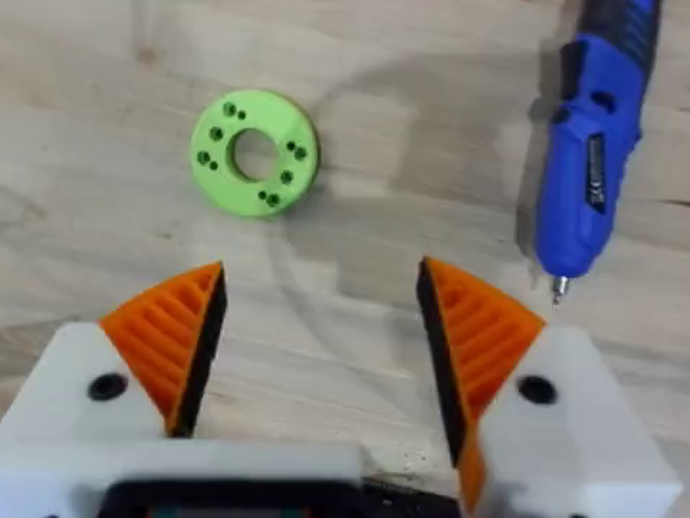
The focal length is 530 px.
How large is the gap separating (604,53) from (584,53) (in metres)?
0.011

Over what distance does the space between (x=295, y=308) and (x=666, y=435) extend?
0.309 meters

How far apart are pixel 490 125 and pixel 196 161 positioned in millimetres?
208

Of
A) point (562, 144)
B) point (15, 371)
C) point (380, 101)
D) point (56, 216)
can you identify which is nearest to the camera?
point (562, 144)

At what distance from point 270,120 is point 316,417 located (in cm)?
24.3

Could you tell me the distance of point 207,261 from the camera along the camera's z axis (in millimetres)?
403

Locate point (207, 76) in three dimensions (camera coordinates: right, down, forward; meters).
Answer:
(-0.098, -0.130, 0.366)

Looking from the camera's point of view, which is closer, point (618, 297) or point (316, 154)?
point (316, 154)

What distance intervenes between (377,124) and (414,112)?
0.027 m

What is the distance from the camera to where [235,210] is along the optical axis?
37.1cm

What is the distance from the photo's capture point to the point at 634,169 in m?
0.381

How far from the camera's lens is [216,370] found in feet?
1.404

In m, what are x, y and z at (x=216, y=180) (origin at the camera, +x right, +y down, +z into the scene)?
(-0.091, -0.056, 0.366)

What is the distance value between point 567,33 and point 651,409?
29.1 cm

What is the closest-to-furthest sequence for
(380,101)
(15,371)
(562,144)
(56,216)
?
1. (562,144)
2. (380,101)
3. (56,216)
4. (15,371)

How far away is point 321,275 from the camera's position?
15.93 inches

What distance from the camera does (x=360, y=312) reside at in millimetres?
412

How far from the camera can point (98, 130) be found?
37.6 cm

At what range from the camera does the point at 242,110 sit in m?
0.354

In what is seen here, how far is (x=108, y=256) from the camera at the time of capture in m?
0.403

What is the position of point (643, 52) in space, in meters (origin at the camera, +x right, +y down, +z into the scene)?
(0.178, -0.124, 0.327)

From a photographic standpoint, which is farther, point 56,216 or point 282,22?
point 56,216

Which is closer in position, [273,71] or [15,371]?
[273,71]
